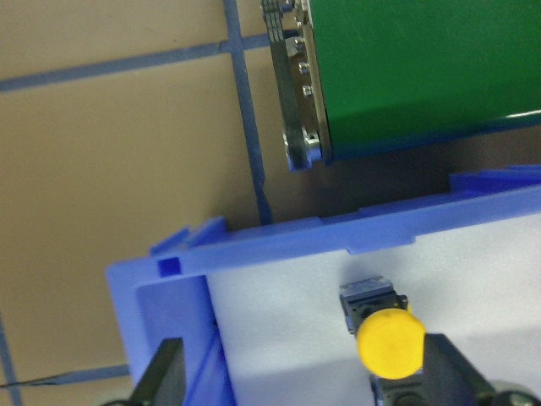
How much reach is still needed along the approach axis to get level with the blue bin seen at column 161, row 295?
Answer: 5.4 cm
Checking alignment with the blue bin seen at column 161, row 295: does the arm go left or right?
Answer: Left
